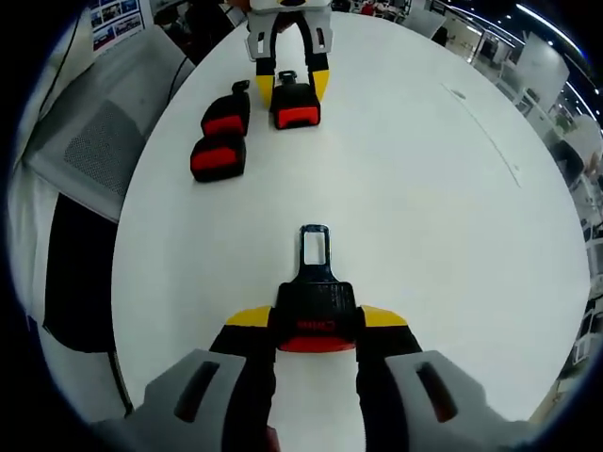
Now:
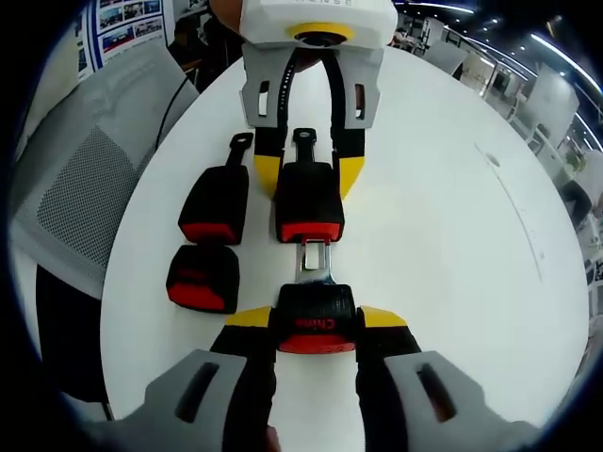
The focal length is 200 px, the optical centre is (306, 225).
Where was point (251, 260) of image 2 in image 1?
[254, 145]
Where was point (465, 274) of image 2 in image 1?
[430, 157]
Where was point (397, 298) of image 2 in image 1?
[368, 161]
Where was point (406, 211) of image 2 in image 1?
[371, 115]
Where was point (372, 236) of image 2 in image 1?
[344, 127]
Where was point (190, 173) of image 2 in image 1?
[202, 110]
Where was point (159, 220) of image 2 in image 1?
[179, 141]
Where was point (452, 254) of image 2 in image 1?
[415, 142]
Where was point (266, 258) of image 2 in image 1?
[265, 142]
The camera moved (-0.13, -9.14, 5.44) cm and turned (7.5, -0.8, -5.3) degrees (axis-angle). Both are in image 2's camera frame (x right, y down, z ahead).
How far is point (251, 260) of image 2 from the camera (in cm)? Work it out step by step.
Match in image 1: (254, 145)
Lens distortion: too large to triangulate
Estimated depth ≈ 15.2 cm
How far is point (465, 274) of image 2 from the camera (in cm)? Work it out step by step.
Match in image 1: (430, 157)
Lens distortion: too large to triangulate
Estimated depth ≈ 14.9 cm
